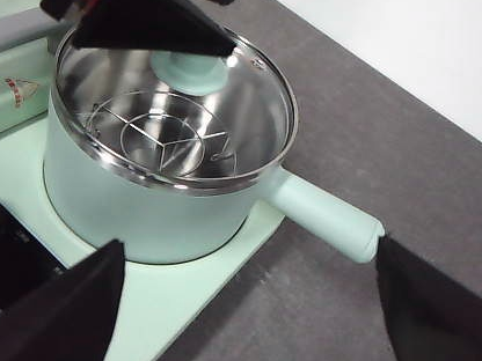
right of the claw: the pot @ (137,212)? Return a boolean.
false
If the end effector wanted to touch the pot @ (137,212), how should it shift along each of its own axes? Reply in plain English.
In the end effector's frame, the offset from the fingertips to the pot @ (137,212) is 6.5 centimetres left, 8.0 centimetres down and 15.7 centimetres forward.
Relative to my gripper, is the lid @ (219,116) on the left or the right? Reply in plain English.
Horizontally, the lid @ (219,116) is offset from the gripper to the left.
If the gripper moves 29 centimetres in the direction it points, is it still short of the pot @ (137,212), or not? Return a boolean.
false
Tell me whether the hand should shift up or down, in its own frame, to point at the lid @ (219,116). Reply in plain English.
For pointing at the lid @ (219,116), the required vertical shift in the end effector's frame is down.
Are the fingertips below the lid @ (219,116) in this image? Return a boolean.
True.
